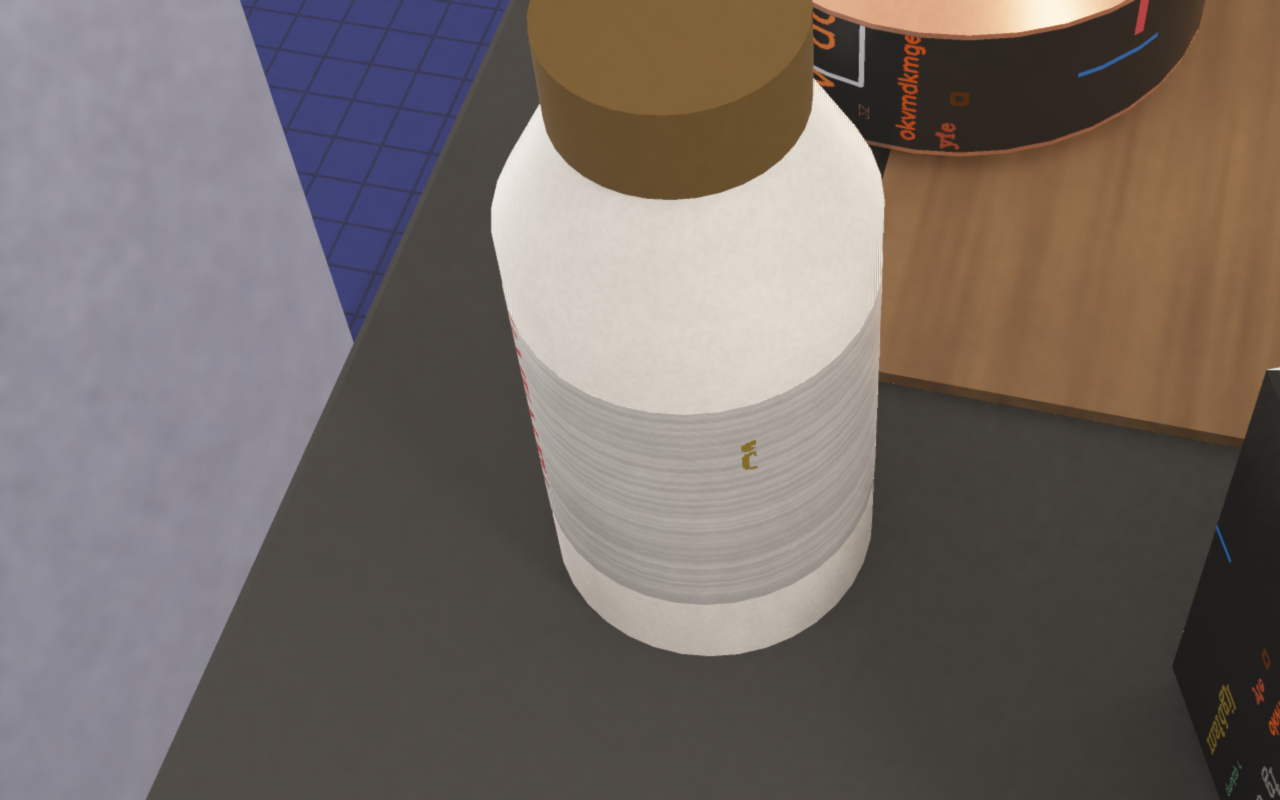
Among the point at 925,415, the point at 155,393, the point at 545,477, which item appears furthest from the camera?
the point at 155,393

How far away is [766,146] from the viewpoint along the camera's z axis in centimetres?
20.5

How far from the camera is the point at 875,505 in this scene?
0.940 ft

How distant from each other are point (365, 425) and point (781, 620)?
7.4 cm

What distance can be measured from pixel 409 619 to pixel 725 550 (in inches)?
2.18

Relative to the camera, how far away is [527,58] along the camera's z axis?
1.129 ft

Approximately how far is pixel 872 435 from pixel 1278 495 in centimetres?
6.1

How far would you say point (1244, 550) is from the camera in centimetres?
22.6

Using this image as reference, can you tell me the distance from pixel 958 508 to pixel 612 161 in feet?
0.339

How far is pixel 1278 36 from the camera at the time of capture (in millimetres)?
330

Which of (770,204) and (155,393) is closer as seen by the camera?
(770,204)

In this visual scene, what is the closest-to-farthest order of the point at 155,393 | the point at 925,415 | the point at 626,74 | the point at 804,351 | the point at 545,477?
the point at 626,74
the point at 804,351
the point at 545,477
the point at 925,415
the point at 155,393

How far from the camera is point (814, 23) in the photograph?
0.303 metres

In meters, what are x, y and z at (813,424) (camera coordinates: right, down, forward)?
(0.021, 0.003, 0.235)

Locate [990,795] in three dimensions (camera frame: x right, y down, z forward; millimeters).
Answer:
(47, 53, 260)

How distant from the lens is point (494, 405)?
0.302m

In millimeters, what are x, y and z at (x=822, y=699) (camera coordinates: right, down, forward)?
(25, 41, 269)

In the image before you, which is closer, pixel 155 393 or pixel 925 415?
pixel 925 415

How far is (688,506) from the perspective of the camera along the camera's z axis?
242 mm

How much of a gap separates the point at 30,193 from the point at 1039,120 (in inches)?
24.93

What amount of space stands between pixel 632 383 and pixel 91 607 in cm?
80.8

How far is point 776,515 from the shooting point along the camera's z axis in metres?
0.247
